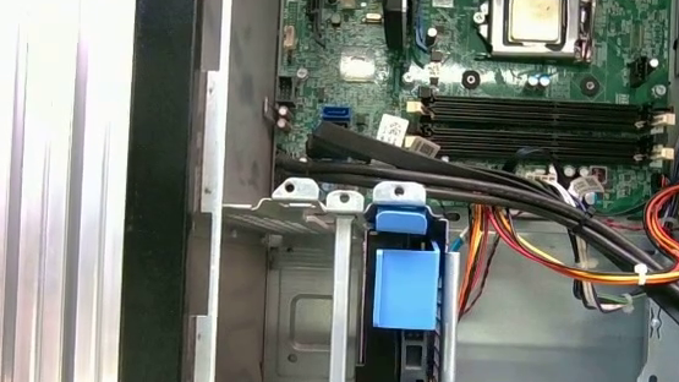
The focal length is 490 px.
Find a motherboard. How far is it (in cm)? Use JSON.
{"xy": [523, 67], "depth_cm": 30.3}
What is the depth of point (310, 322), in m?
0.31
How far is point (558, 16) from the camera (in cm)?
29.8
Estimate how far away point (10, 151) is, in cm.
31.6
